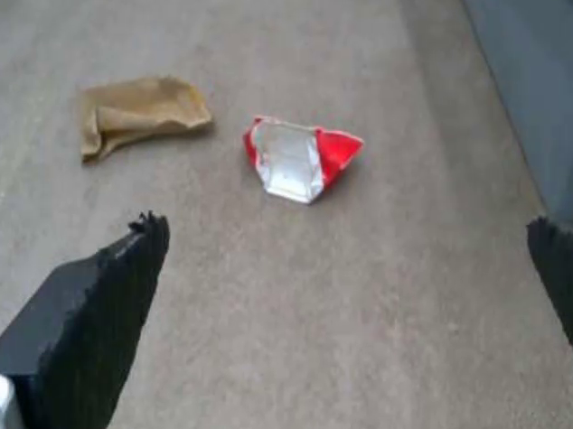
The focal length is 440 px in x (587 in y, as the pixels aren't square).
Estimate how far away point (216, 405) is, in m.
0.412
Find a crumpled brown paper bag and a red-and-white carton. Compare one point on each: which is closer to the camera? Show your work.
Crumpled brown paper bag: pixel (137, 114), depth ≈ 60.2 cm
Red-and-white carton: pixel (300, 155), depth ≈ 54.7 cm
Compare the depths: 54.7 < 60.2
Answer: red-and-white carton
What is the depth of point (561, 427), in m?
0.404
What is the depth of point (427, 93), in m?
0.703
